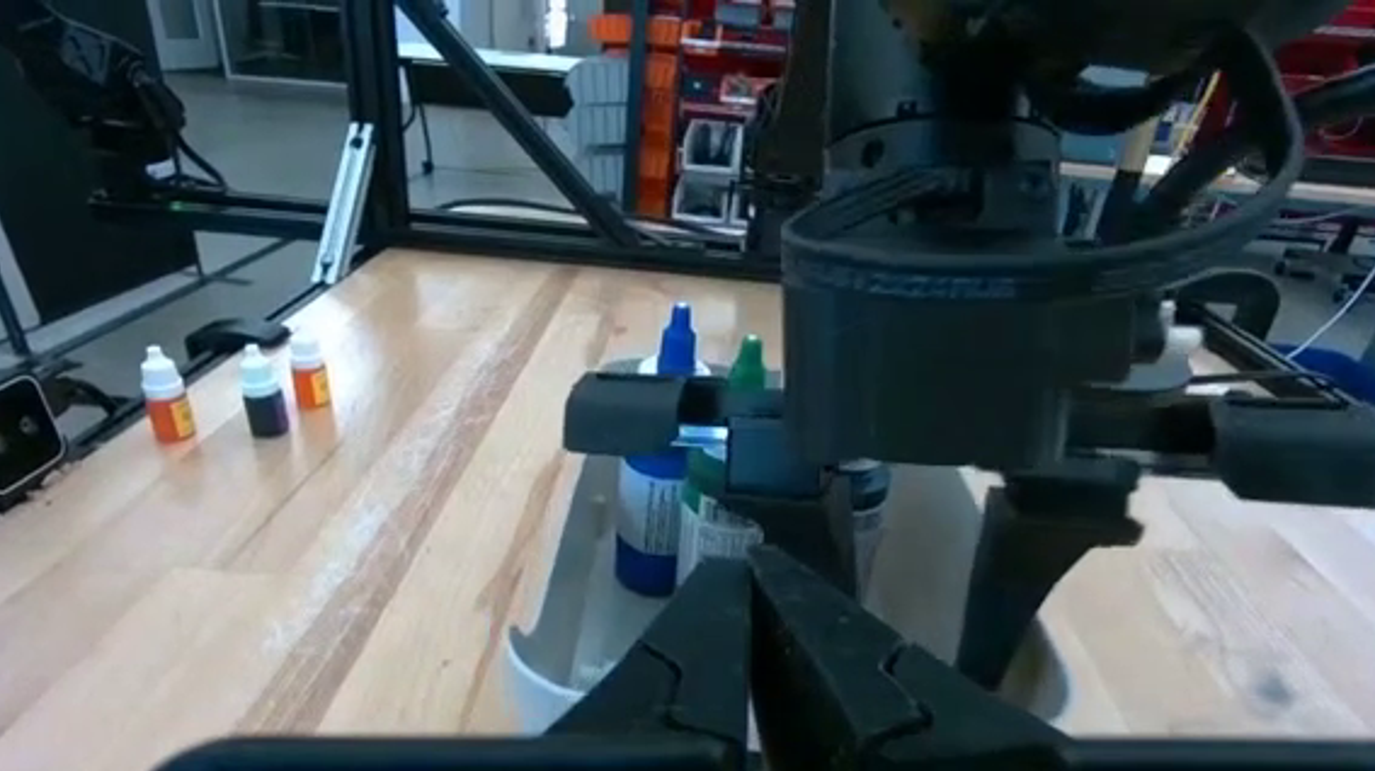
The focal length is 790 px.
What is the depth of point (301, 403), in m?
0.446
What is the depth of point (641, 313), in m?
0.621
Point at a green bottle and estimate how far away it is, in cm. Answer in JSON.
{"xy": [721, 534], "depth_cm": 27.8}
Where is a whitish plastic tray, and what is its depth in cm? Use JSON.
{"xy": [592, 619], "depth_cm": 31.0}
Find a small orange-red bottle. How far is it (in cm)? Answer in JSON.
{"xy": [170, 415], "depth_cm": 39.9}
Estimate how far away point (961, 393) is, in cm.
13.5
